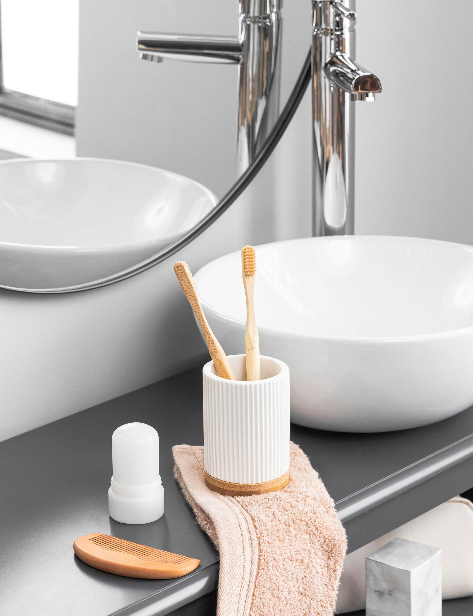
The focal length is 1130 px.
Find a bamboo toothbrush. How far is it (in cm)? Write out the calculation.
Position in the image: (250, 315)
Endpoints: (247, 246), (254, 380)
Size in the image = √((254 − 247)² + (380 − 246)²) = 134 px
Physical size ≈ 11.8 cm
Depth = focal length × physical size ÷ size in the image = 1130 × 11.8 ÷ 134 = 99.5 cm
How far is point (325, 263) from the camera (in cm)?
133.8
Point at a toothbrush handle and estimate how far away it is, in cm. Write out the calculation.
Position in the image: (202, 321)
Endpoints: (178, 261), (229, 379)
Size in the image = √((229 − 178)² + (379 − 261)²) = 129 px
Physical size ≈ 11.2 cm
Depth = focal length × physical size ÷ size in the image = 1130 × 11.2 ÷ 129 = 98.1 cm
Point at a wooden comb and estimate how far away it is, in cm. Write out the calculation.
Position in the image: (132, 557)
Endpoints: (74, 546), (192, 570)
Size in the image = √((192 − 74)² + (570 − 546)²) = 120 px
Physical size ≈ 9.7 cm
Depth = focal length × physical size ÷ size in the image = 1130 × 9.7 ÷ 120 = 91.3 cm
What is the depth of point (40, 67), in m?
1.081
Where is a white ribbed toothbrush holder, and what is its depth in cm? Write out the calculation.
Position in the image: (247, 429)
Endpoints: (243, 495), (244, 356)
Size in the image = √((244 − 243)² + (495 − 356)²) = 139 px
Physical size ≈ 11.8 cm
Depth = focal length × physical size ÷ size in the image = 1130 × 11.8 ÷ 139 = 95.9 cm
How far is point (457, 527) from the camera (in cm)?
120.3
